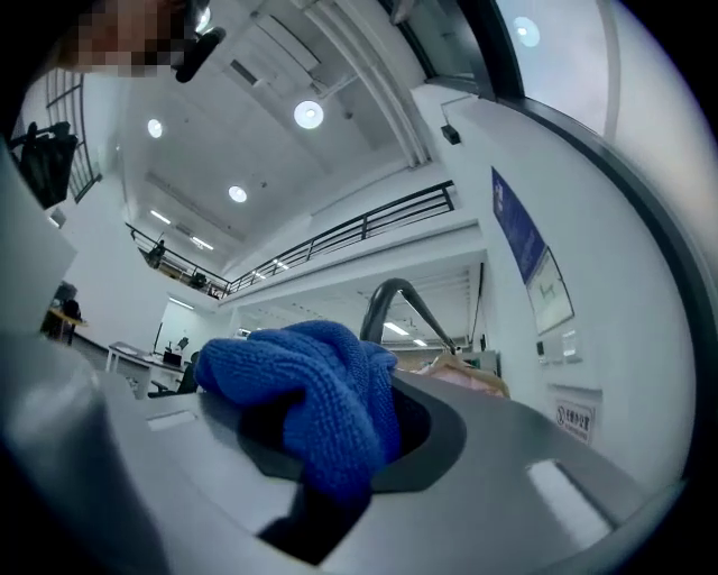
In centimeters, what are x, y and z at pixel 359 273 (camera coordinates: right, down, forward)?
(0.3, -14.0, 200.8)

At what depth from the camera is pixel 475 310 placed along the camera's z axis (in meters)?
2.770

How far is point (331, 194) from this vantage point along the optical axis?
3762 millimetres

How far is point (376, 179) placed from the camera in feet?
10.725

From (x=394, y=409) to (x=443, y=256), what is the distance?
5.431 feet

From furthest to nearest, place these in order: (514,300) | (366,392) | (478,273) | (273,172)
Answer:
(273,172) > (478,273) > (514,300) > (366,392)

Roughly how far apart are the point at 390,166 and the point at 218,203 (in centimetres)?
535.2

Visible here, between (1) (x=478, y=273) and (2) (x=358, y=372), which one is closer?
(2) (x=358, y=372)

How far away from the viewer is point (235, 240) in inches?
219.00

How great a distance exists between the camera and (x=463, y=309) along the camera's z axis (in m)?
3.241

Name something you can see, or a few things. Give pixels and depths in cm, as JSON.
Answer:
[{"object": "cloth", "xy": [316, 386], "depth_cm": 6.4}]

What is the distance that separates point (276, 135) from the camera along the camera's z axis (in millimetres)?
2905

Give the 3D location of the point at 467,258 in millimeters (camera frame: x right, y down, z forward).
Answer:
(1024, -250, 1444)

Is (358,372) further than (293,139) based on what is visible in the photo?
No

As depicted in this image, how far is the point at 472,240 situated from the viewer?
4.522 feet

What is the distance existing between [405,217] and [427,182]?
0.979 metres

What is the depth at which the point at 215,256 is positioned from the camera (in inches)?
233.54

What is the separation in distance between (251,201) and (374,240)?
182.64 inches
